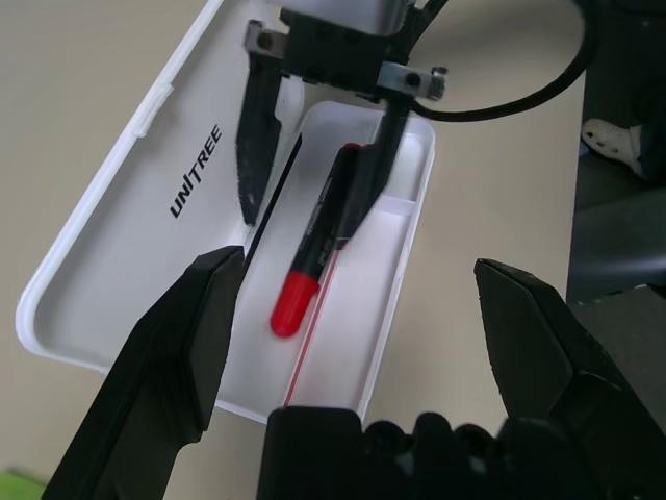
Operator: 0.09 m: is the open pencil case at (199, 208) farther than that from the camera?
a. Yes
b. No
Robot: a
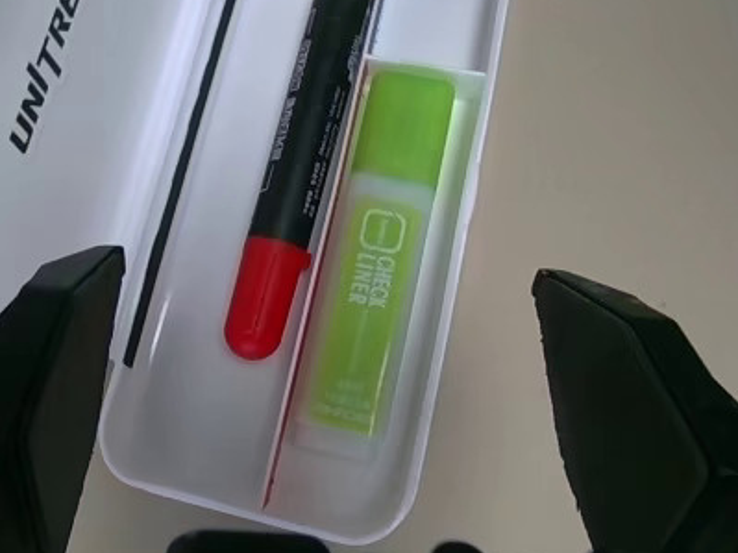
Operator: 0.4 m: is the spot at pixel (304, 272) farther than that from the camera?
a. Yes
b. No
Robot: b
